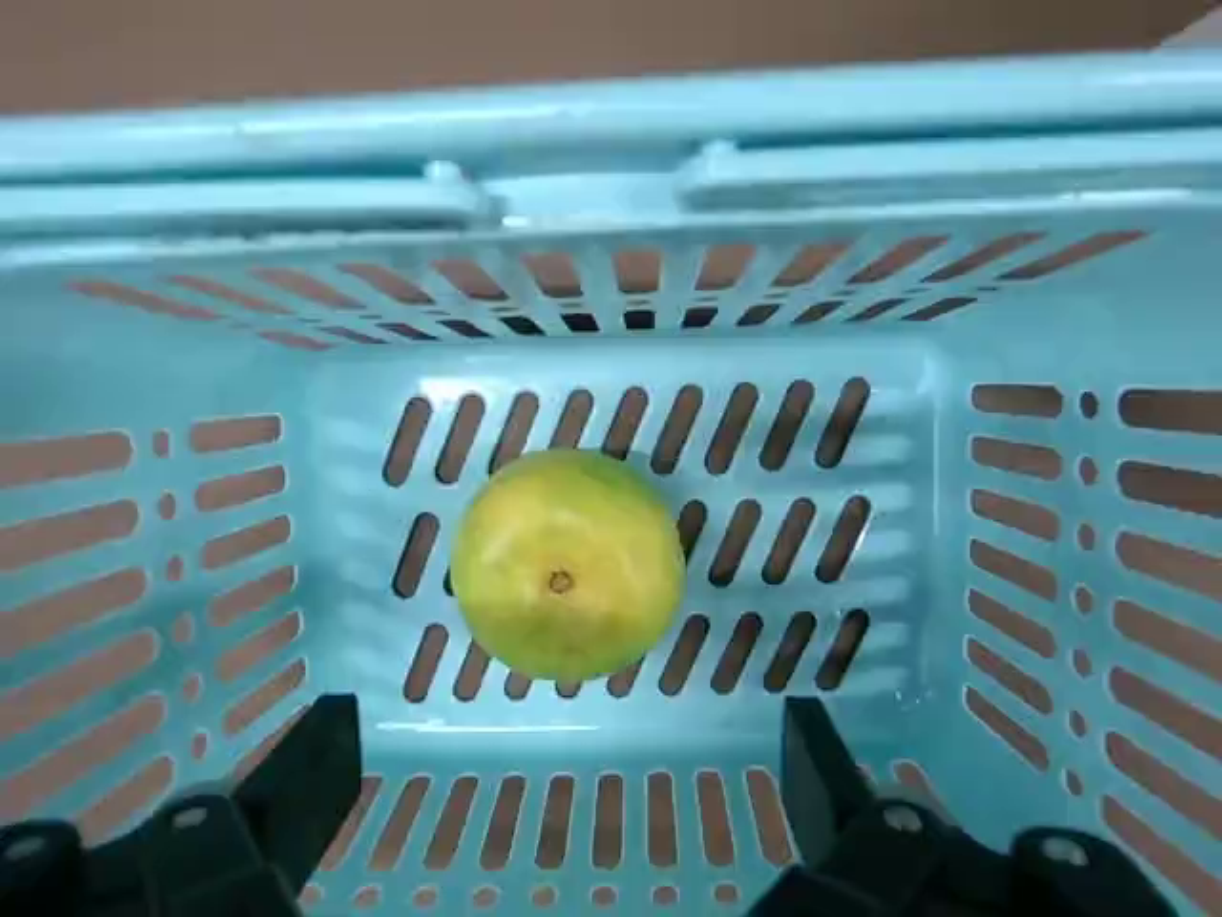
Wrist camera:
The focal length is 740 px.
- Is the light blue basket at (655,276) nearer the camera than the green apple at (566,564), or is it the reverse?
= light blue basket
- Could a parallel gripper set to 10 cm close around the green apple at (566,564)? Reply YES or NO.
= YES
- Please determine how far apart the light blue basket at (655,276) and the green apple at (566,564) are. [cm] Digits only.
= 10.4
